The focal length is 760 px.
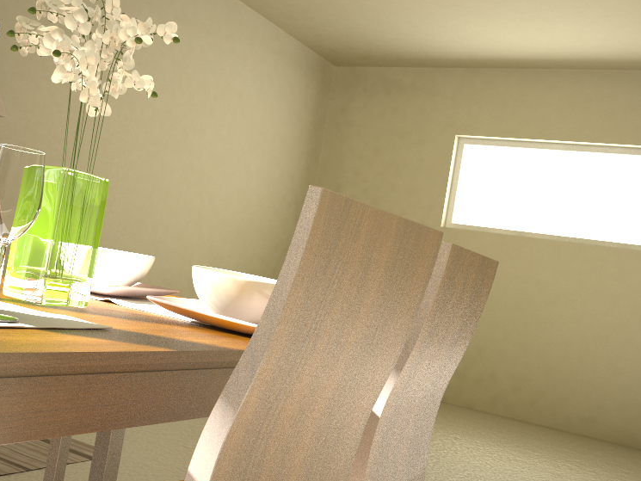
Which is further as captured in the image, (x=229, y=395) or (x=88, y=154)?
(x=88, y=154)

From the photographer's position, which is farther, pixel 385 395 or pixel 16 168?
pixel 385 395

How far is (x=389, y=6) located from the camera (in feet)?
18.8

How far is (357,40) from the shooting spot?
6.67 metres

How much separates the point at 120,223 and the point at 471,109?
331cm

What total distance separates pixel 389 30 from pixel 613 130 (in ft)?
6.59

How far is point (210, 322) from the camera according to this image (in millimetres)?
1436

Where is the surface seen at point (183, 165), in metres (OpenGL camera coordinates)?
(-1.04, 0.57, -5.82)

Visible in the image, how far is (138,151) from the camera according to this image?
5.39m

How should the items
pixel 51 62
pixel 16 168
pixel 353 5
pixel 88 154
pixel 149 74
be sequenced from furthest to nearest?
pixel 353 5
pixel 149 74
pixel 88 154
pixel 51 62
pixel 16 168

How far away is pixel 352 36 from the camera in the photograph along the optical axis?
6584 millimetres

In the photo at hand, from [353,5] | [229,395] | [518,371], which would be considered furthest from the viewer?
[518,371]

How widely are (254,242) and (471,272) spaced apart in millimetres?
5391

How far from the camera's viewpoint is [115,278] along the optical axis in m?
1.79

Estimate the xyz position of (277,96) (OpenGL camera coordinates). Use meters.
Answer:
(-0.38, 1.28, -6.79)

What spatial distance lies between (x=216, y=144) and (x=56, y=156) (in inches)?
62.8

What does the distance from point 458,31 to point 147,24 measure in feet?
16.2

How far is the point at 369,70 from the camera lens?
741 centimetres

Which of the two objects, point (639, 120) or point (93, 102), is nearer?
point (93, 102)

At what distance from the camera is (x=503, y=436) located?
5.45 metres

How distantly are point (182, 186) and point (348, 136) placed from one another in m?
2.16

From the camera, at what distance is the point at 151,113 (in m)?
5.45

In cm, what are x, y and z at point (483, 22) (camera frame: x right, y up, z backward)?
(123, 164, -573)
